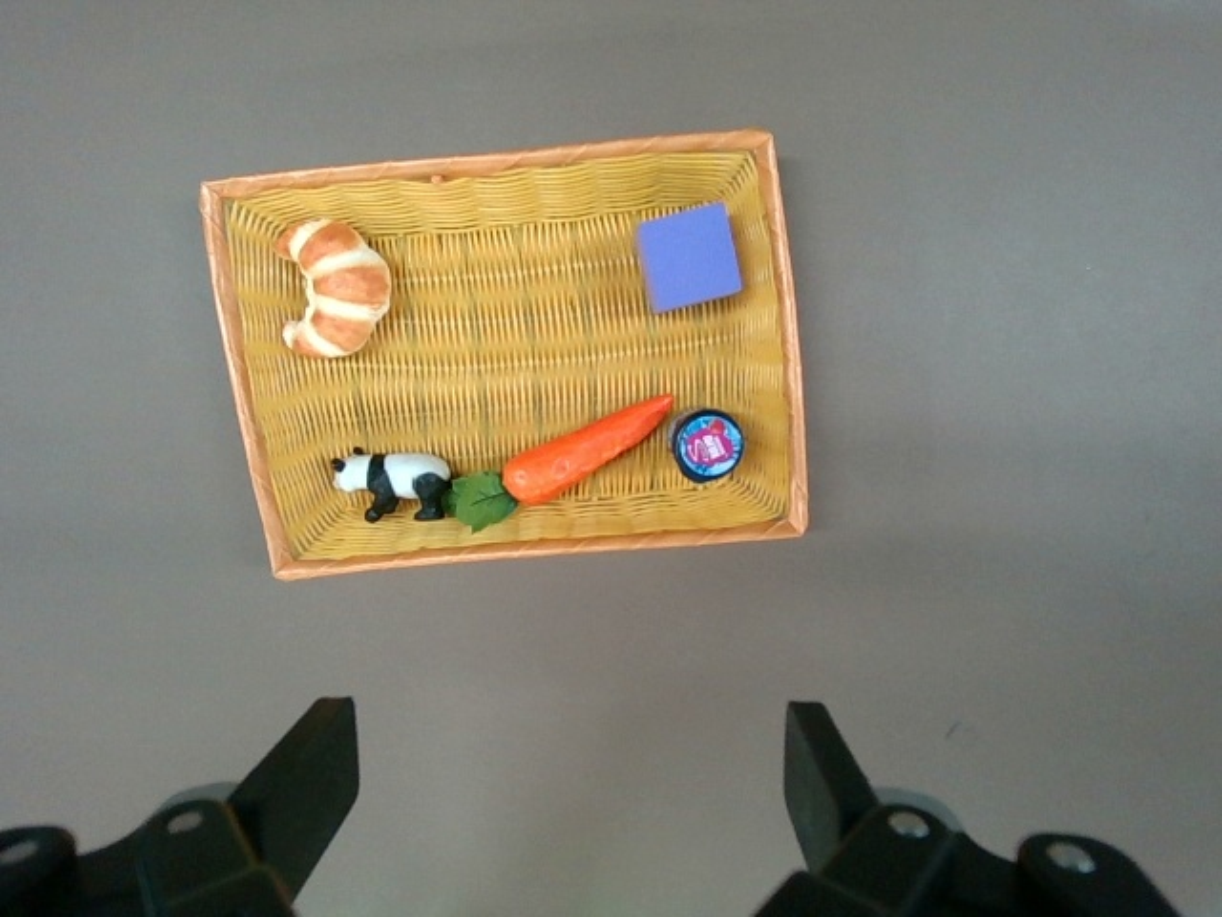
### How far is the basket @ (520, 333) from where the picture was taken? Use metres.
About 0.570 m.

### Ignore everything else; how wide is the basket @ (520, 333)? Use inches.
I'd estimate 10.9 in.

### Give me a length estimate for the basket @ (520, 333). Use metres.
It's about 0.397 m long.

